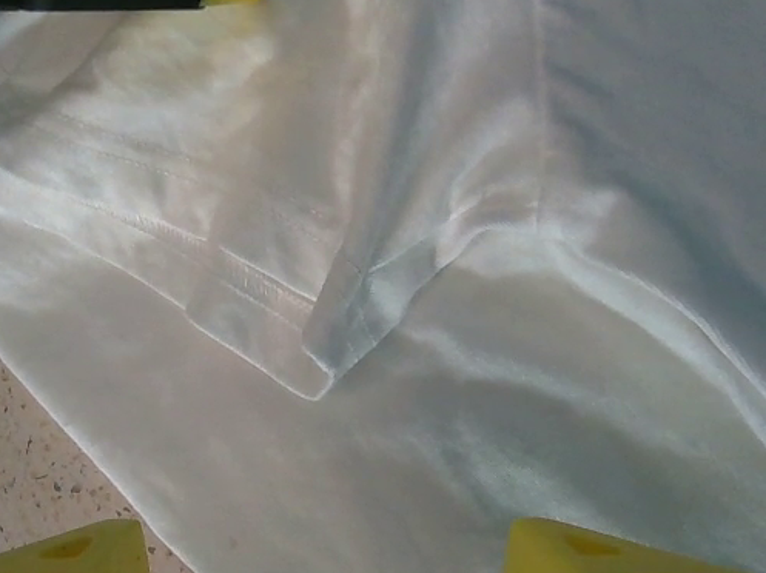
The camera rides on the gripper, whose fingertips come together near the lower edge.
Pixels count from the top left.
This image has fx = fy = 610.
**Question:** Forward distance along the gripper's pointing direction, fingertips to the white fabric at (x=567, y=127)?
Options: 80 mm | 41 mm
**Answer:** 80 mm

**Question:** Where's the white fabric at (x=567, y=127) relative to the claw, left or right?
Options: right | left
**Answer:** right

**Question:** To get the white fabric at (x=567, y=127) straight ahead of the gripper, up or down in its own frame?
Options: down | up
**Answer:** up

